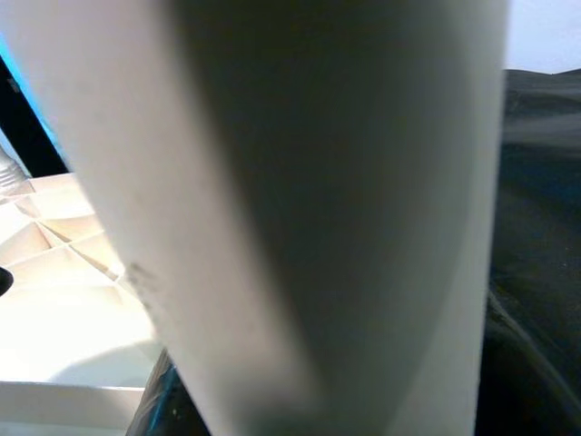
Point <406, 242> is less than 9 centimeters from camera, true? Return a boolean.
True

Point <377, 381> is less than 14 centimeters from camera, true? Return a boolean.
True

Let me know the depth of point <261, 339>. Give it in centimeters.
Roughly 6.1 centimeters.

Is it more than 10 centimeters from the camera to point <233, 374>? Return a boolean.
False

